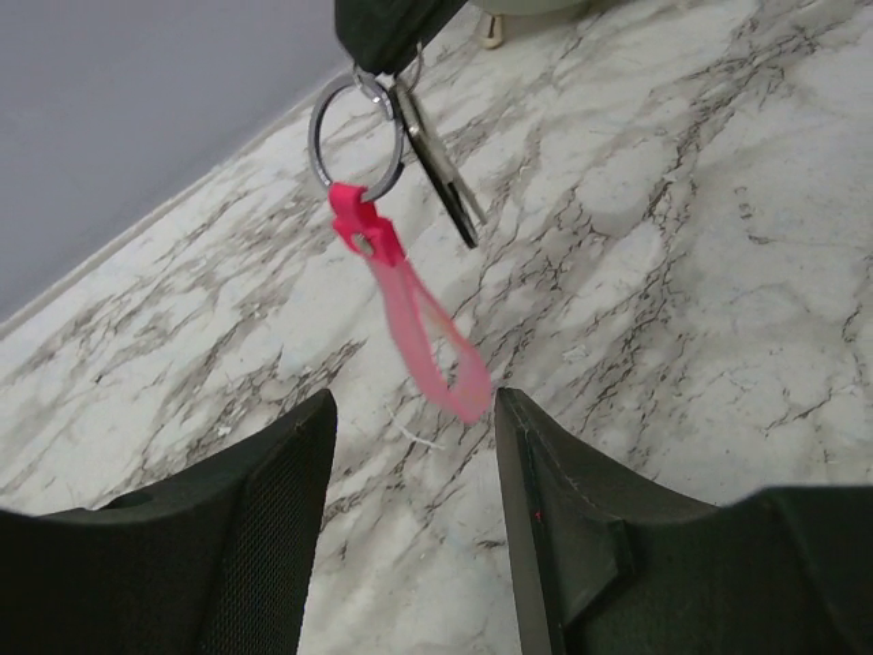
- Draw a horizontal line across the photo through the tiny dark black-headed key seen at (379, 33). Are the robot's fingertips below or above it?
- below
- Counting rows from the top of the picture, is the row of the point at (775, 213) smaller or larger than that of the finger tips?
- smaller
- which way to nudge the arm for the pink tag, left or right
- left
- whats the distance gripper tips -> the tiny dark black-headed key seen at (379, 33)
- approx. 9.0 centimetres
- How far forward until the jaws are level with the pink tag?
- approx. 2.5 centimetres
